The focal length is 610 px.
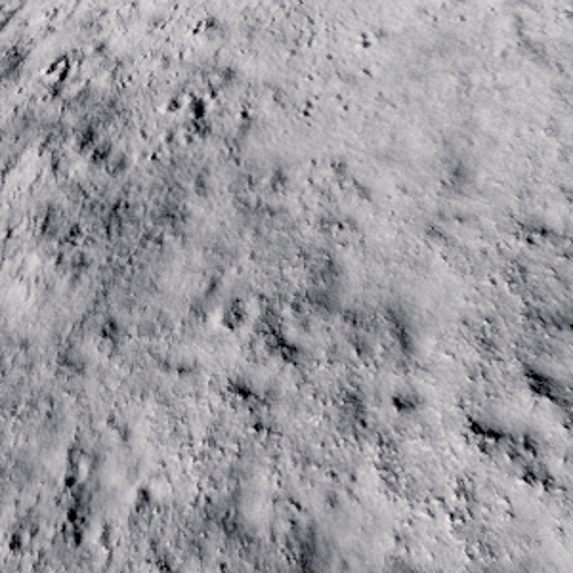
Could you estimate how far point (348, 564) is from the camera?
761 centimetres

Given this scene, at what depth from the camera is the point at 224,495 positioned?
354 inches

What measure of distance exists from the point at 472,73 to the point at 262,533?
11.3 m

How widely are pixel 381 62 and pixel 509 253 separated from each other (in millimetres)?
7739

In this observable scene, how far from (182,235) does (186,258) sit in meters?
0.83

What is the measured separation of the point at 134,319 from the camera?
41.0 feet

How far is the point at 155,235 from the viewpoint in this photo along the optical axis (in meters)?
14.2

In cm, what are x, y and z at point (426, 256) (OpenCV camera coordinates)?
(259, -52, 1095)

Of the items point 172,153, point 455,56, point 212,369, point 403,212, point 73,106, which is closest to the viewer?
point 212,369

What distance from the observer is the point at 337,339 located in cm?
1031

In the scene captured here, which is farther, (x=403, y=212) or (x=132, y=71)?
(x=132, y=71)

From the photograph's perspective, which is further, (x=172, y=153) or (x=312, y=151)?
(x=172, y=153)

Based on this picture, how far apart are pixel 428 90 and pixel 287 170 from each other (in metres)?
3.88

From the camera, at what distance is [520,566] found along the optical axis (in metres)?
6.83

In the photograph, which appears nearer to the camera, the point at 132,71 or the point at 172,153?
the point at 172,153

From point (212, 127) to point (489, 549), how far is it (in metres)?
12.7

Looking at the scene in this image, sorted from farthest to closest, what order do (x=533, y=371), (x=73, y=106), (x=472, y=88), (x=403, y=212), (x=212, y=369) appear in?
1. (x=73, y=106)
2. (x=472, y=88)
3. (x=403, y=212)
4. (x=212, y=369)
5. (x=533, y=371)

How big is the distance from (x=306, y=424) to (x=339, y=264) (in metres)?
3.47

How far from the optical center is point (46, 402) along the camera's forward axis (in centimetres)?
1175

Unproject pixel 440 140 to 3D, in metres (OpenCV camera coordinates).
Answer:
(3.35, -3.11, 13.03)

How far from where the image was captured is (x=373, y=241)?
11.7m

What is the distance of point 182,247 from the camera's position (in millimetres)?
13579

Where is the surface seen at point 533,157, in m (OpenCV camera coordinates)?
(4.89, -2.51, 11.71)
